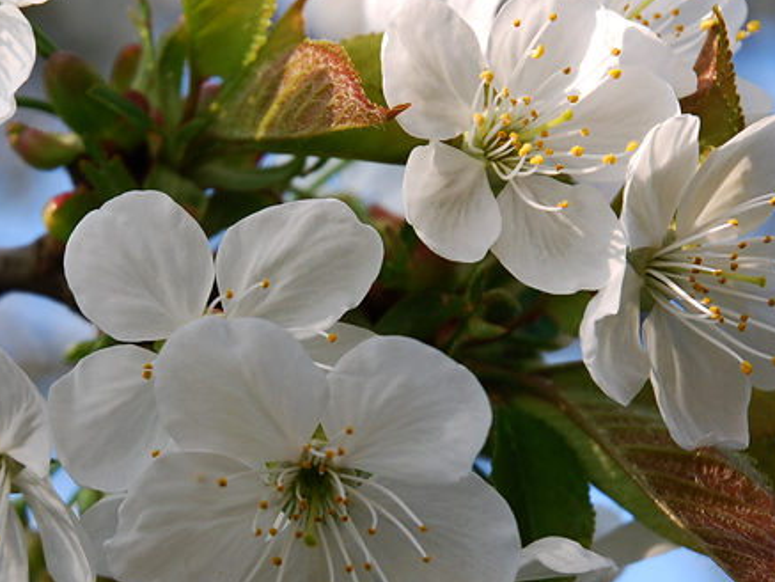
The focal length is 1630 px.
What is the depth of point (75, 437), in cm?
12.4
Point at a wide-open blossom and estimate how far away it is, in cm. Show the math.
Location: (313, 499)
Edges: (149, 464), (515, 542)
Apparent span = √((515 - 149)² + (542 - 464)²) = 374 px
Physical span ≈ 2.9 cm
Distance = focal length × physical span / apparent span = 1630 × 2.9 / 374 = 12.6 cm
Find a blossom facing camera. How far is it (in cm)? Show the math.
Location: (710, 281)
Edges: (681, 444), (742, 132)
Apparent span = √((742 - 681)² + (444 - 132)²) = 318 px
Physical span ≈ 2.7 cm
Distance = focal length × physical span / apparent span = 1630 × 2.7 / 318 = 13.8 cm
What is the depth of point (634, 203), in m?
0.129
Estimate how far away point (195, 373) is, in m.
0.120
